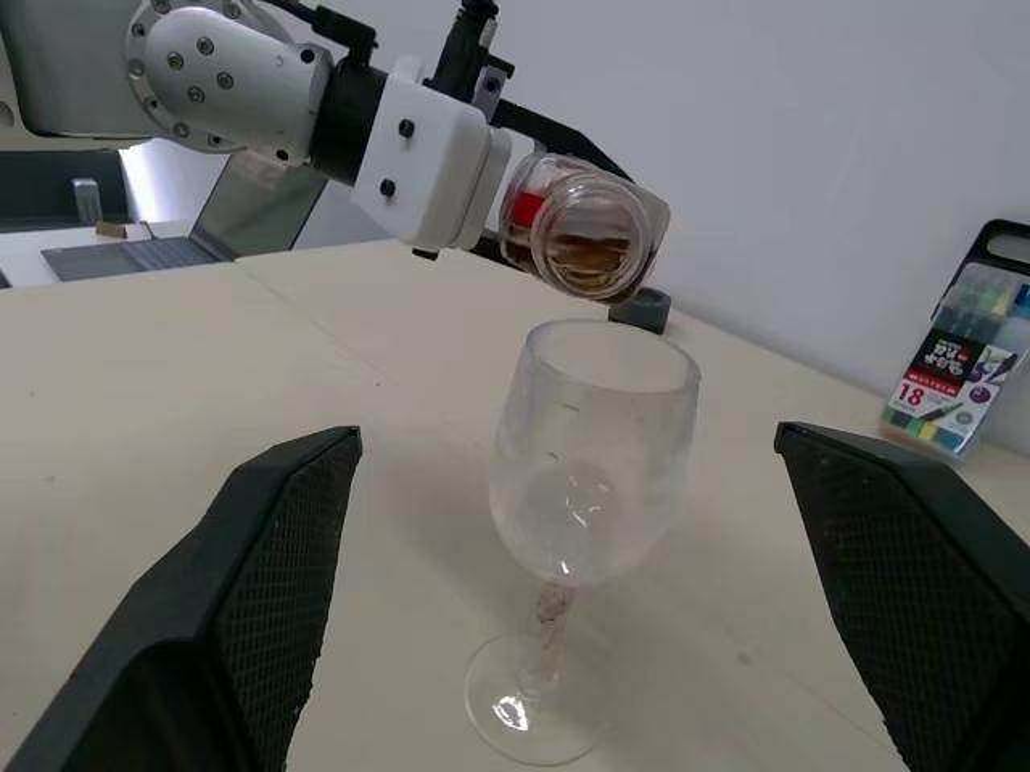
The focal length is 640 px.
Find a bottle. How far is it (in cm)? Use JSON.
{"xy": [581, 229], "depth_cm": 21.8}
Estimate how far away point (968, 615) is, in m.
0.063
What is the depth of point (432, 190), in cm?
20.0
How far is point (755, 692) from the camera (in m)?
0.293
